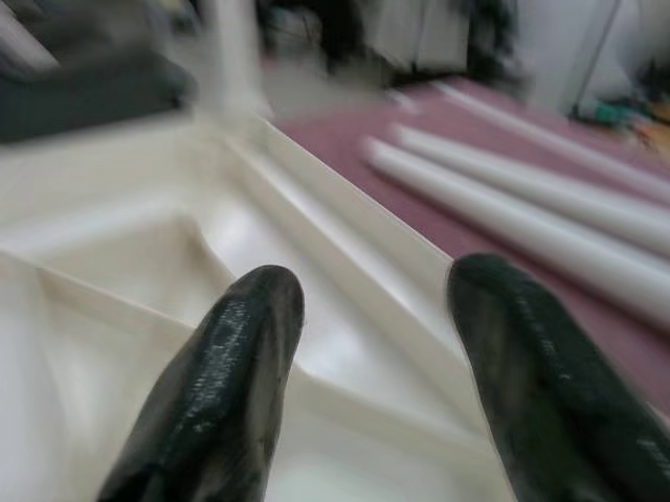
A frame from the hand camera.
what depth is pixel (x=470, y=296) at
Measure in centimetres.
8.6 cm.
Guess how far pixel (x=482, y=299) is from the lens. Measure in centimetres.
8.1 cm.
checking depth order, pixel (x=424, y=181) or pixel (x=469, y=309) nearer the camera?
Pixel (x=469, y=309).
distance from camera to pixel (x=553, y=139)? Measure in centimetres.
48.4 cm.
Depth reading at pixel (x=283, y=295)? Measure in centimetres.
8.2 cm.
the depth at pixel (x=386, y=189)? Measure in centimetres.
35.1 cm.
